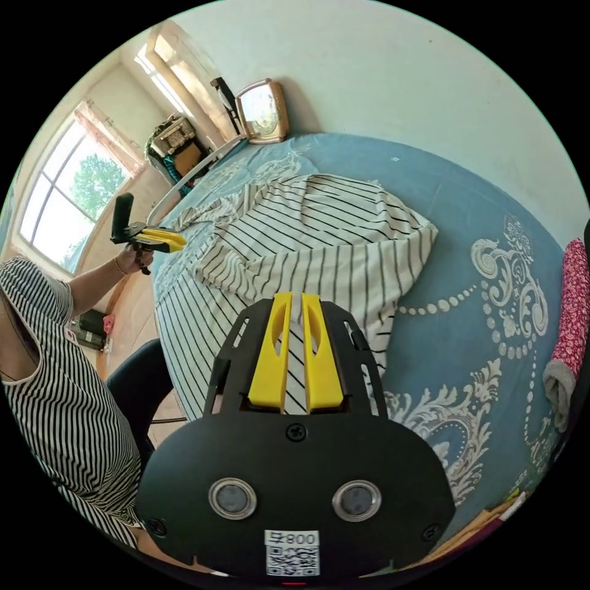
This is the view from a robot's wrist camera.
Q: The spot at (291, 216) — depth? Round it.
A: roughly 40 cm
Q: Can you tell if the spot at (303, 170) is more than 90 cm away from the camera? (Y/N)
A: N
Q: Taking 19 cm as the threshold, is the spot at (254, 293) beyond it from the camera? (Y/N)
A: Y
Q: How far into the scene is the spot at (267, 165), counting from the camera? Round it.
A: roughly 60 cm
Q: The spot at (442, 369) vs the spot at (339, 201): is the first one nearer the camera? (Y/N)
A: Y
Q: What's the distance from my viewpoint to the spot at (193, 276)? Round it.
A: roughly 45 cm
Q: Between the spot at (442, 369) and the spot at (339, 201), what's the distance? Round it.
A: roughly 39 cm
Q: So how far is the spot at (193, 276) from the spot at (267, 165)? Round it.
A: roughly 55 cm
